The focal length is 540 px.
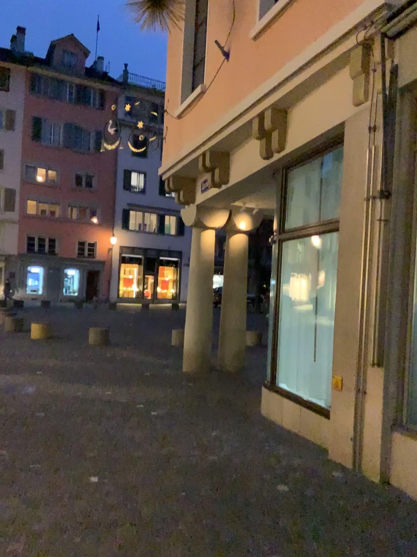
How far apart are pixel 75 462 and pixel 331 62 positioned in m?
3.87

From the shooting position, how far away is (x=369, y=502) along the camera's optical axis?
11.4ft

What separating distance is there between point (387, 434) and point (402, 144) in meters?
2.13

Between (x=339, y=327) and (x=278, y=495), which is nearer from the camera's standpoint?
(x=278, y=495)

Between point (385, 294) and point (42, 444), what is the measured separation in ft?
10.00

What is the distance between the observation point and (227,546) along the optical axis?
2.82 meters

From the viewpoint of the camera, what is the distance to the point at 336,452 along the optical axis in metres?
4.31

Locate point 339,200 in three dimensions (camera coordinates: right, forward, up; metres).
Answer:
(1.10, 4.55, 0.65)

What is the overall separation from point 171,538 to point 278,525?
63 centimetres

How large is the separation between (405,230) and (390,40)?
1370mm

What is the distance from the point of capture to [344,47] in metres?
4.41

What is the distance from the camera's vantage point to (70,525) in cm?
300

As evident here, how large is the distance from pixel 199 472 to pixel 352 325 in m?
1.62

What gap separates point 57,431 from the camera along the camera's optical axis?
4916 millimetres

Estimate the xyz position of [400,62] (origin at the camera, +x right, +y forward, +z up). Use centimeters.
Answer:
(136, 388, 153)

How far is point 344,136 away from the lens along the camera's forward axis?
14.7 ft

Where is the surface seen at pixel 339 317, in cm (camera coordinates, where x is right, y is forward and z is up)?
(105, 435, -31)

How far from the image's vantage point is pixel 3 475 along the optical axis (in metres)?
3.78

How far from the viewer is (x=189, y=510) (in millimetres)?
3255
